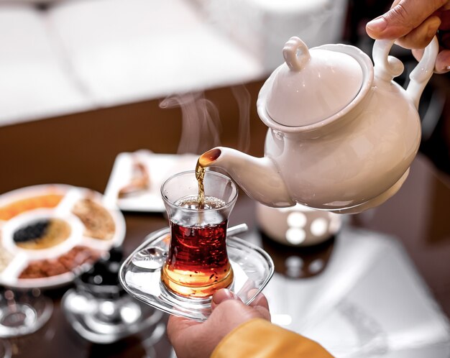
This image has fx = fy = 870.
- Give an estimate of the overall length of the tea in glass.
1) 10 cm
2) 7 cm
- 1) 10 cm
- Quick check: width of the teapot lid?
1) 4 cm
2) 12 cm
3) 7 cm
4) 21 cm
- 3) 7 cm
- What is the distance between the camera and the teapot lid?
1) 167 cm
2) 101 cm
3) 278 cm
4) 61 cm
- 4) 61 cm
